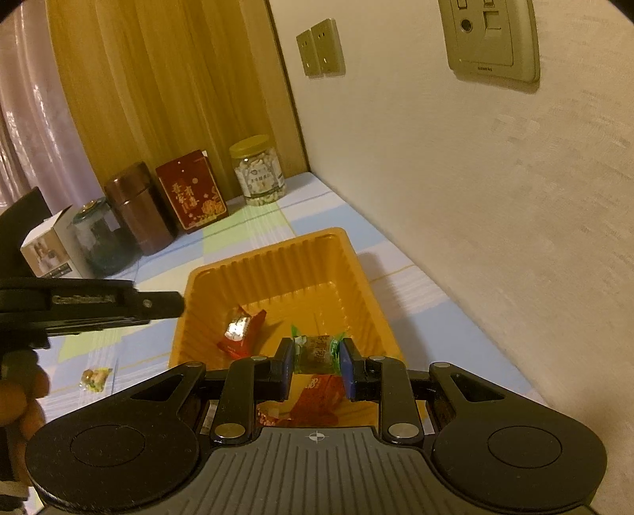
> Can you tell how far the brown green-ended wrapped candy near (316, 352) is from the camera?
approx. 14 cm
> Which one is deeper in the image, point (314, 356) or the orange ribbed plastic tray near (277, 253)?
the orange ribbed plastic tray near (277, 253)
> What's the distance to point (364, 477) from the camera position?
approx. 4 cm
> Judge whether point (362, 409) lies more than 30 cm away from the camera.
no
